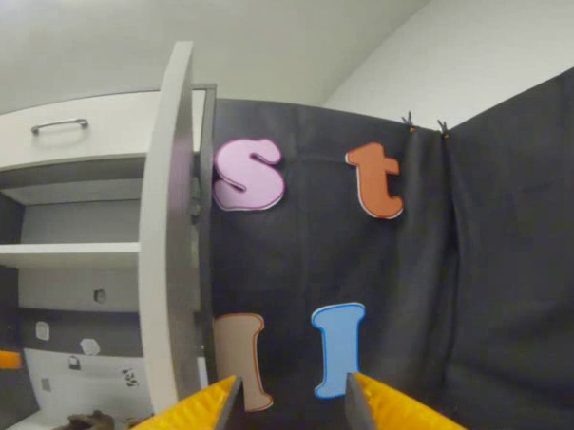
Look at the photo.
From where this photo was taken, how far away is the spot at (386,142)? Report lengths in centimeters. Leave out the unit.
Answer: 100.3
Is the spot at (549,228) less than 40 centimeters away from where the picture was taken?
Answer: No
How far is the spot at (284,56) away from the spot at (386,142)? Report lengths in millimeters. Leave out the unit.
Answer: 1466
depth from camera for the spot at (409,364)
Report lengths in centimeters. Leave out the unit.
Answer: 72.6
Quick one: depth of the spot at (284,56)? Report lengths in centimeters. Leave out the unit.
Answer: 197.5
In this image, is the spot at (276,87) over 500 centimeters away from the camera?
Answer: No
